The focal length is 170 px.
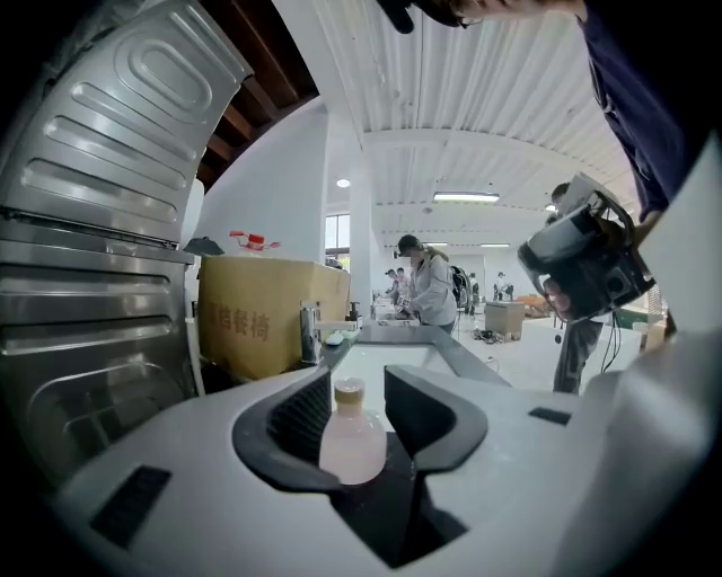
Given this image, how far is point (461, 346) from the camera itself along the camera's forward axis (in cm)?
52.5

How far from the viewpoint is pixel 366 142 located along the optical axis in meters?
1.677

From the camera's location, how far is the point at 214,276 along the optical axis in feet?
1.794

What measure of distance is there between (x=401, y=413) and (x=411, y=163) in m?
3.003

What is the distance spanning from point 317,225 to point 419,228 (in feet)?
13.899

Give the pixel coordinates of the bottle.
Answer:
(352, 445)

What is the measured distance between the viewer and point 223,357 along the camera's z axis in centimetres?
54.2

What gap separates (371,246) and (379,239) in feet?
9.572

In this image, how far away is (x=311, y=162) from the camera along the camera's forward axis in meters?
1.133

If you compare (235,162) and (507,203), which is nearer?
(235,162)

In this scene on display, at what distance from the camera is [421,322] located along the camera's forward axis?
137.3 centimetres

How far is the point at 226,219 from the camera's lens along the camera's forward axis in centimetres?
127.3

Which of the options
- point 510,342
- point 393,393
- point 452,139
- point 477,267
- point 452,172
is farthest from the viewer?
point 477,267

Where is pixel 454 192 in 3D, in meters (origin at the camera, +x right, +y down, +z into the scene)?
(1.575, -1.597, 2.438)

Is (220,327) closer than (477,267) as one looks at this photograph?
Yes

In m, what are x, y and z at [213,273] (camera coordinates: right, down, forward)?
(-0.582, -0.052, 0.549)

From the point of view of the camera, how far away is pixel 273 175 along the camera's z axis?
3.902ft

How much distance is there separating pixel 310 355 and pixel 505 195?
172.77 inches
